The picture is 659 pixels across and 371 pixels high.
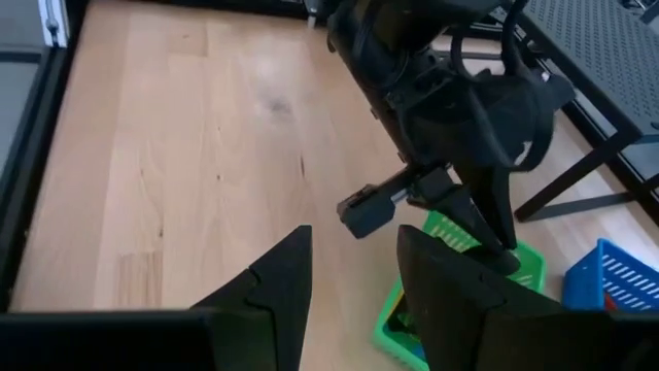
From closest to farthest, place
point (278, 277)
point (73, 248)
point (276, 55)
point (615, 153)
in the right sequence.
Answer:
point (278, 277) → point (73, 248) → point (615, 153) → point (276, 55)

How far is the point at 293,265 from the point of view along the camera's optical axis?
2.94 inches

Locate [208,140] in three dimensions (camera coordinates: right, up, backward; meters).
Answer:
(-0.126, 0.046, -0.351)

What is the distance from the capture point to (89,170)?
30.1 centimetres

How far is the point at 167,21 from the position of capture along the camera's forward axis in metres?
0.442

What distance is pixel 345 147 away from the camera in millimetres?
393

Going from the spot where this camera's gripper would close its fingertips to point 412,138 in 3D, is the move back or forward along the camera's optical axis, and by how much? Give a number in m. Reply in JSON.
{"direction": "forward", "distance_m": 0.103}

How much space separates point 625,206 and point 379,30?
1.569 ft

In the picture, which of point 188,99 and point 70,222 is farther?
point 188,99

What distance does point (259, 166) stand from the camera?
0.348 meters

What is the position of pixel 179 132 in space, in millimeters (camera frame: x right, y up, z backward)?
(-155, 54, -348)

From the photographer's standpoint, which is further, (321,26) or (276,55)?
(321,26)

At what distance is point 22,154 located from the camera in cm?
29.2

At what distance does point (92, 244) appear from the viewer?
0.874 ft

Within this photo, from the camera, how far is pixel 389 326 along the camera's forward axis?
27.2 centimetres

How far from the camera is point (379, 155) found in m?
0.400

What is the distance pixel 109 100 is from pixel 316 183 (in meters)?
0.234

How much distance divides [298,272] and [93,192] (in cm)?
29.5

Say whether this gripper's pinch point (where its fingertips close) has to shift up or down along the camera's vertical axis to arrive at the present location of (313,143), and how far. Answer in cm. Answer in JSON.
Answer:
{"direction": "up", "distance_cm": 6.5}

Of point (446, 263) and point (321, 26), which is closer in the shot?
point (446, 263)

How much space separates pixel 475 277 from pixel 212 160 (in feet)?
1.014

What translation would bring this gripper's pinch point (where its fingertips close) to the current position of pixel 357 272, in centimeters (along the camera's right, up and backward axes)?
(1.7, -6.3, -20.0)

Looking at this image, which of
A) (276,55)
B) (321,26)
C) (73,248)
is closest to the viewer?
(73,248)

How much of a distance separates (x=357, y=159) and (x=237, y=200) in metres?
0.145

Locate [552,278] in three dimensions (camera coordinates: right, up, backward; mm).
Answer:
(243, -103, -360)

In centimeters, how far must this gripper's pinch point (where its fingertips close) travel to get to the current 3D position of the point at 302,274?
3.5

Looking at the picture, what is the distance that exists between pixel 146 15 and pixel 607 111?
532 millimetres
